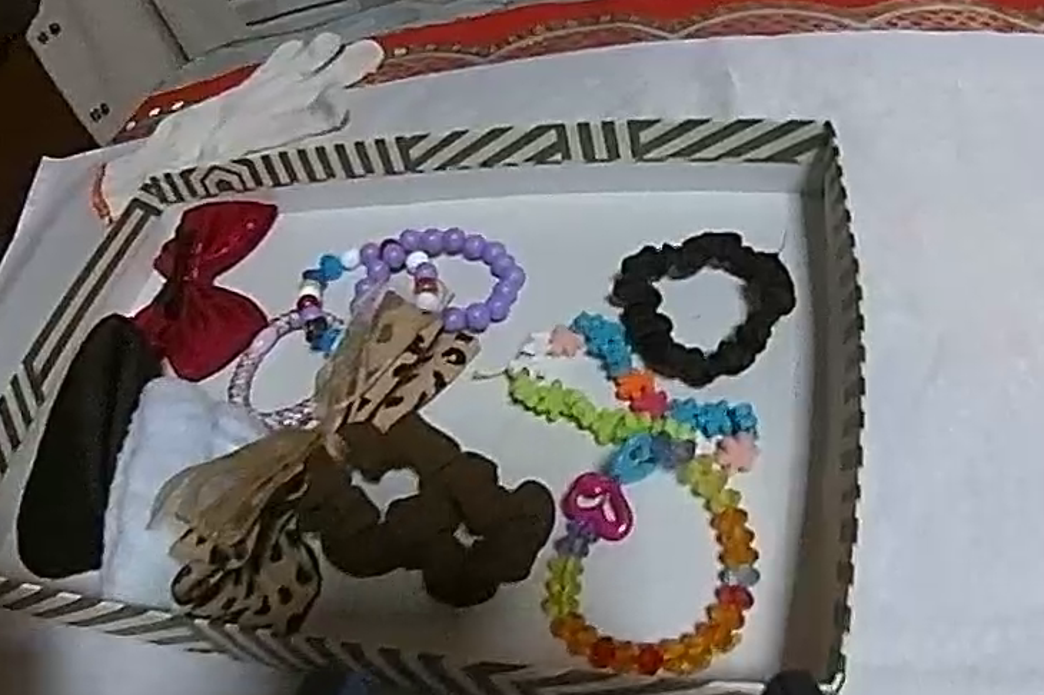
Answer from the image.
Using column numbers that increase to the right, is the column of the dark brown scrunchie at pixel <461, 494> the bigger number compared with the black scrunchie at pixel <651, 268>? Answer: no
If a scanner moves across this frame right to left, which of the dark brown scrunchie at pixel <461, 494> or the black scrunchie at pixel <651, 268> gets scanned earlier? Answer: the black scrunchie
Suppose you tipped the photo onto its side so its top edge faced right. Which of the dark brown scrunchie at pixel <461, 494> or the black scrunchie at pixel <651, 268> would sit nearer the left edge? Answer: the dark brown scrunchie
